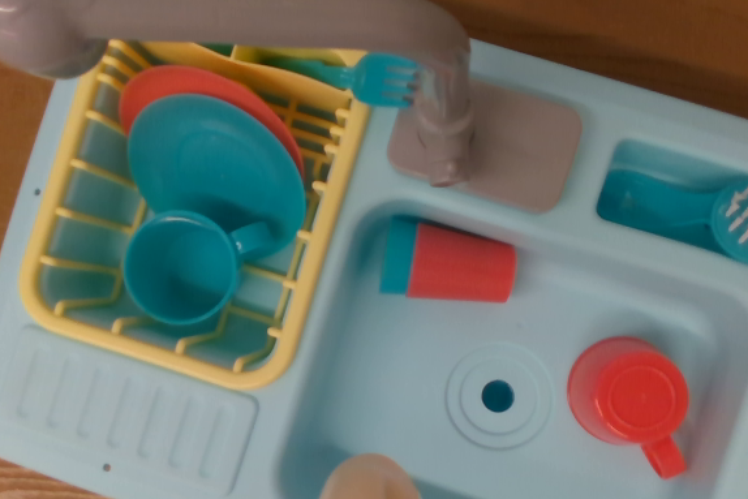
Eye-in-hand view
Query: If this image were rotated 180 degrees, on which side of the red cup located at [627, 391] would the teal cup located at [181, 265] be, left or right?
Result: Right.
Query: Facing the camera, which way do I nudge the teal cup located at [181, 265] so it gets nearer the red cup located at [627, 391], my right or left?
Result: Left.
